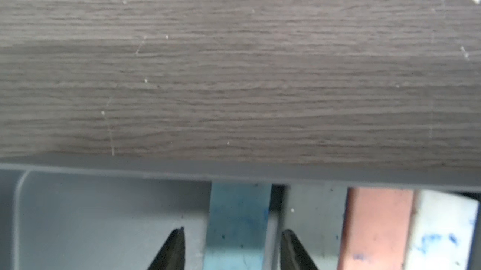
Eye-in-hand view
Is my end effector aligned on the storage box near (86,241) inside 0.051 m? Write 1 for yes and 0 for no.
0
Please estimate the fingertips' distance from the blue eraser near (234,244).
0.008 m.
Along the approach axis, how far is the storage box near (86,241) ahead of the jaws?
0.011 m.
